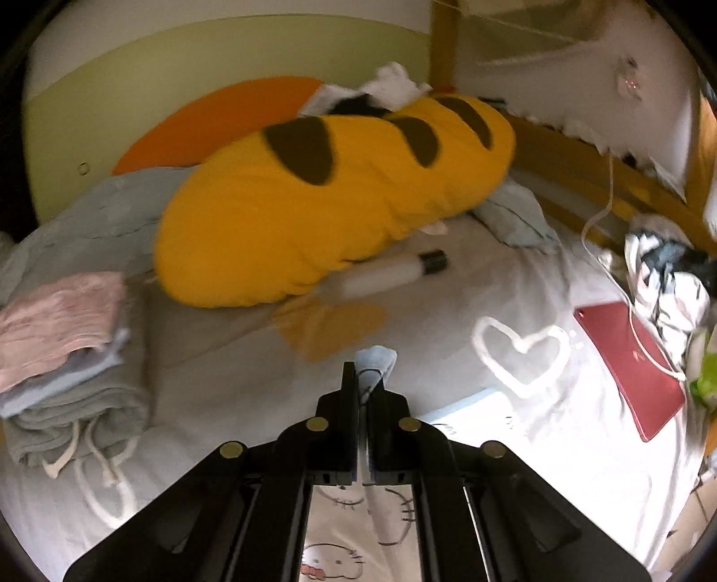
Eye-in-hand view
the yellow striped plush pillow at pixel <336, 197> distance from lens (mm) = 297
far object the pants at pixel <354, 528> vs pixel <549, 327> = pixel <549, 327>
the white tube at pixel <386, 273> z-depth (mm) = 365
range to pixel <280, 421> (mm) = 227
pixel <539, 294> distance to camera (mm) = 350
nearer item, pixel <198, 204> vs pixel <520, 164> = pixel <198, 204>
more remote of pixel <210, 168> and pixel <150, 293> = pixel <150, 293>
